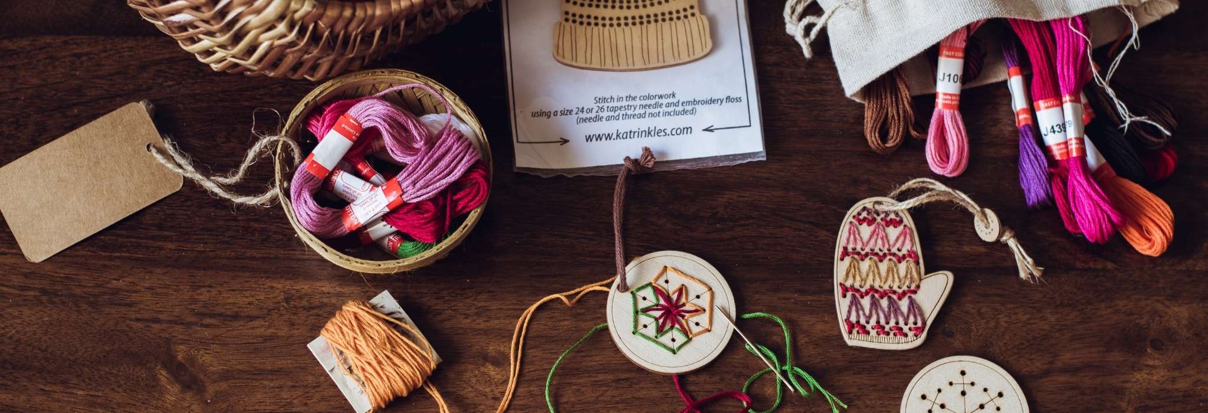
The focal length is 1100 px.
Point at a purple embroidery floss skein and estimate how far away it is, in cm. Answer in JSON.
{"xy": [404, 148], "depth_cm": 49.1}
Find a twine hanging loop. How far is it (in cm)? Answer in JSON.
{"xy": [980, 220], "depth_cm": 53.5}
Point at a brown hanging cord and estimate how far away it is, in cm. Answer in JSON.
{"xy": [620, 208], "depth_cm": 52.6}
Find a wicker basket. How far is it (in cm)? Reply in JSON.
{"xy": [407, 102], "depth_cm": 52.0}
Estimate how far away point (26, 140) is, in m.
0.527
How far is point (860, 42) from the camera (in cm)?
53.4
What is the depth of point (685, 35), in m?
0.552
